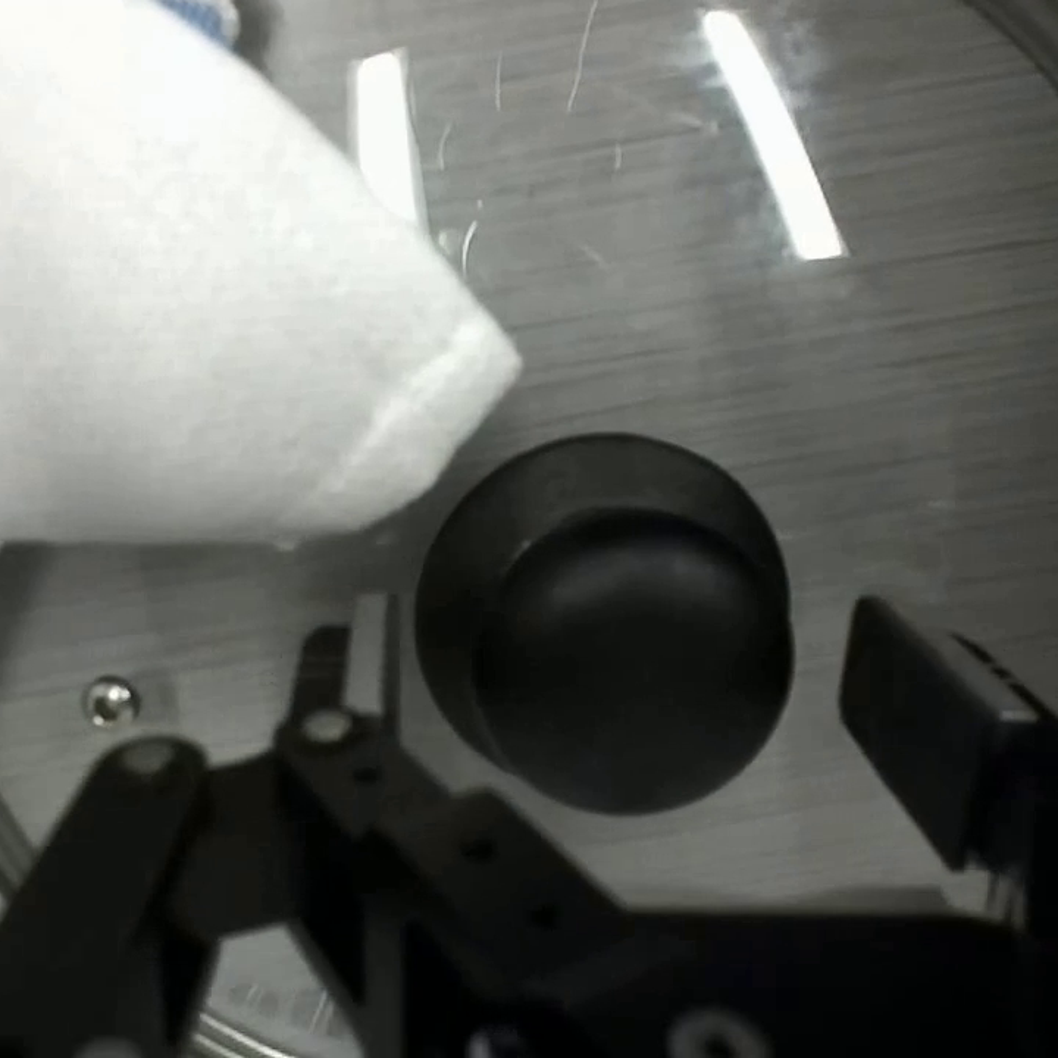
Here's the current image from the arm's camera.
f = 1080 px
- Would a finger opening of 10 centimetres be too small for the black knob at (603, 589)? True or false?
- False
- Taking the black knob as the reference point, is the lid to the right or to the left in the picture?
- Right
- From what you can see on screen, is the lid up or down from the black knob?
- Up
